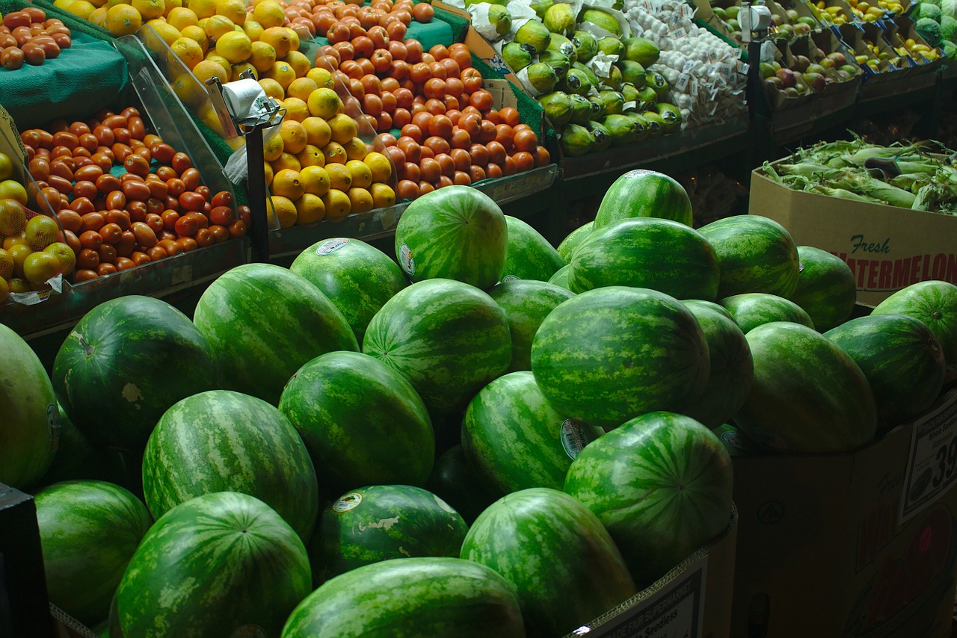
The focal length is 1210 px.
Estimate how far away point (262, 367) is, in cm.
239.5
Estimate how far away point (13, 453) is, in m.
2.022
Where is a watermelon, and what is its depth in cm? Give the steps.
Pixel: (620, 355)
Opposite edges: (532, 362), (706, 349)
Size in the image = √((706 − 532)² + (362 − 349)²) = 174 px
True size ≈ 32.0 cm
Distance = focal length × true size ÷ size in the image = 1210 × 32.0 ÷ 174 = 222.5 cm
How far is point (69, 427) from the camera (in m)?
2.298
